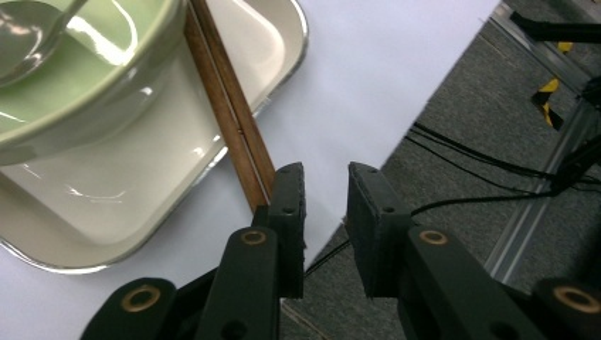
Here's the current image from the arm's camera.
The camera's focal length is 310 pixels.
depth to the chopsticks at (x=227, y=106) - 11.8 centimetres.
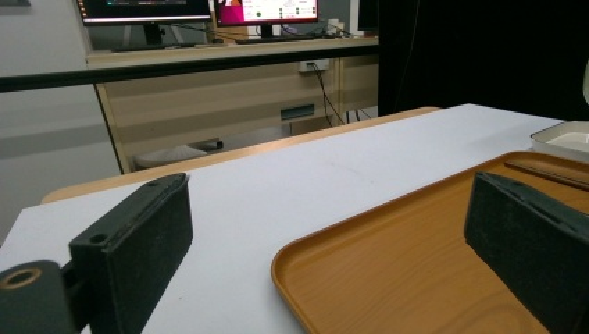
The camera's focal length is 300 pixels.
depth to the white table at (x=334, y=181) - 36.3 centimetres.
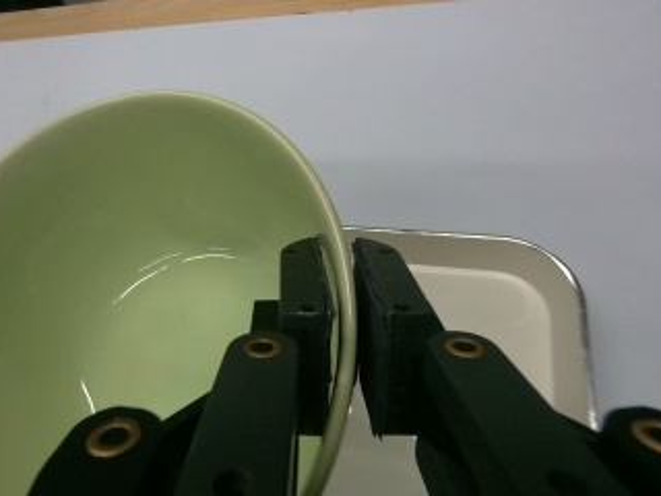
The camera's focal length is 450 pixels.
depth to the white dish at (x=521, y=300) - 19.9 centimetres.
